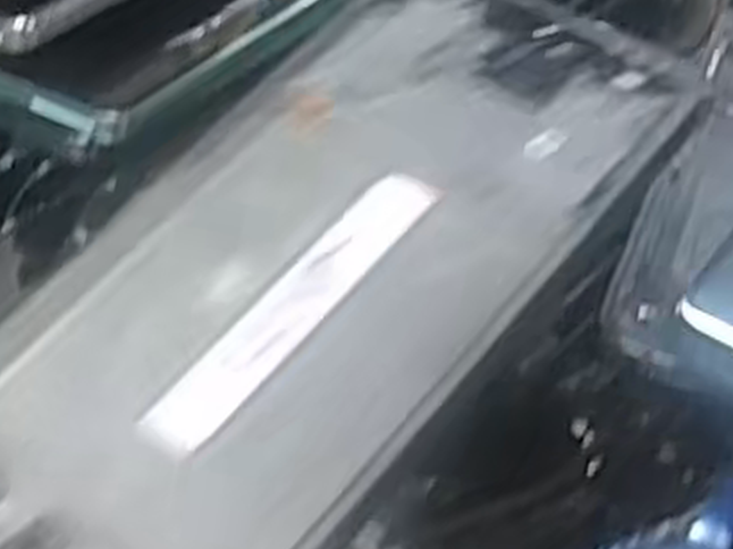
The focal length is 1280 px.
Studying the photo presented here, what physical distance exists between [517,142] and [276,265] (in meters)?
0.05

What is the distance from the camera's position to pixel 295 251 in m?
0.23

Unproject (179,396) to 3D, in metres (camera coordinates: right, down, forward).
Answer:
(-0.031, 0.020, 0.213)

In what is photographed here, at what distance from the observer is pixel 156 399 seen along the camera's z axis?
213 millimetres

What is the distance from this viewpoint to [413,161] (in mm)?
238

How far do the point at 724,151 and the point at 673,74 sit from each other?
9.3 centimetres

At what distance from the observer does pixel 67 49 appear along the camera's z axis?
0.34m

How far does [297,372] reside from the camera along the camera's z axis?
213 mm

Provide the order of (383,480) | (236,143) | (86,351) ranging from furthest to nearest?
(236,143), (86,351), (383,480)

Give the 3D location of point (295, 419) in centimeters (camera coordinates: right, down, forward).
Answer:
(-1.1, 2.3, 20.8)

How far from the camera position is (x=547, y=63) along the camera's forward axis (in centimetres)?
24.8

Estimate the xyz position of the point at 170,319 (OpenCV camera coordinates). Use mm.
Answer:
(-34, 8, 222)

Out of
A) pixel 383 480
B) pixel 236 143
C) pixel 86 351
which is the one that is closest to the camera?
pixel 383 480

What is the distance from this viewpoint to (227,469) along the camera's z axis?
20.4 cm

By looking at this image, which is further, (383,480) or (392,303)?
(392,303)

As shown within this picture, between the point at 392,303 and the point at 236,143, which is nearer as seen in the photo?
the point at 392,303

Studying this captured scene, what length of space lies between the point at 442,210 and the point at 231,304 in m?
0.04

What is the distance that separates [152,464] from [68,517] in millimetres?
15

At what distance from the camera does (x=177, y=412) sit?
21.1 centimetres

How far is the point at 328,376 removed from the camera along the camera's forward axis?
8.36 inches

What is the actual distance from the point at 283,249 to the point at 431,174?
0.03 metres

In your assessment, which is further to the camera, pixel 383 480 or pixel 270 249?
pixel 270 249

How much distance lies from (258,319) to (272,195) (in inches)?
1.07
